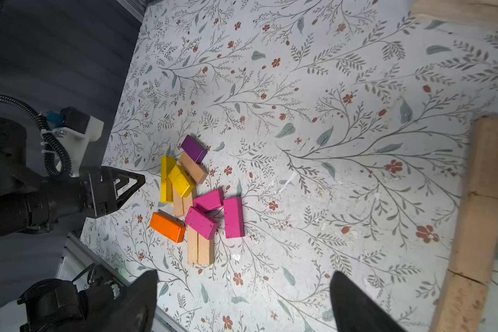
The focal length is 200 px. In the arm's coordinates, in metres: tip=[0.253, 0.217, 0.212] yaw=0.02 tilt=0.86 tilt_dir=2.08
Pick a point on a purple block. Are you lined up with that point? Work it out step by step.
Purple block: at (192, 147)
Going straight down, the gripper lands at: (317, 249)
Offset right in the image: about -0.224 m
Offset up in the image: about 0.172 m
Image right, in the arm's axes = (cos(yaw), sin(yaw)) = (cos(0.02), sin(0.02)) = (1.000, 0.020)
Image up, in the arm's axes = (-sin(yaw), cos(yaw)) = (-0.020, 1.000)
Move = offset right * image right + offset up * image up = -0.224 * (1.000, 0.020) + 0.172 * (-0.020, 1.000) = (-0.227, 0.168) m
New position = tip + move = (0.253, 0.217) + (-0.227, 0.168) = (0.026, 0.385) m
Distance to move = sqrt((-0.227)^2 + 0.168^2) = 0.282 m
Lined up (within 0.02 m)? 0.282 >= 0.02, so no
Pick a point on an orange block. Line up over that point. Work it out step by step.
Orange block: at (163, 223)
Going straight down, the gripper lands at: (317, 249)
Offset right in the image: about -0.292 m
Offset up in the image: about 0.032 m
Image right, in the arm's axes = (cos(yaw), sin(yaw)) = (cos(0.02), sin(0.02)) = (1.000, 0.020)
Image up, in the arm's axes = (-sin(yaw), cos(yaw)) = (-0.020, 1.000)
Move = offset right * image right + offset up * image up = -0.292 * (1.000, 0.020) + 0.032 * (-0.020, 1.000) = (-0.293, 0.026) m
New position = tip + move = (0.253, 0.217) + (-0.293, 0.026) = (-0.040, 0.243) m
Distance to move = sqrt((-0.293)^2 + 0.026^2) = 0.294 m
Already lined up (within 0.02 m)? 0.294 >= 0.02, so no
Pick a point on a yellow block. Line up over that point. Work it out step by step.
Yellow block: at (180, 179)
Going straight down, the gripper lands at: (317, 249)
Offset right in the image: about -0.235 m
Offset up in the image: about 0.108 m
Image right, in the arm's axes = (cos(yaw), sin(yaw)) = (cos(0.02), sin(0.02)) = (1.000, 0.020)
Image up, in the arm's axes = (-sin(yaw), cos(yaw)) = (-0.020, 1.000)
Move = offset right * image right + offset up * image up = -0.235 * (1.000, 0.020) + 0.108 * (-0.020, 1.000) = (-0.237, 0.103) m
New position = tip + move = (0.253, 0.217) + (-0.237, 0.103) = (0.016, 0.320) m
Distance to move = sqrt((-0.237)^2 + 0.103^2) = 0.258 m
Already lined up (within 0.02 m)? 0.258 >= 0.02, so no
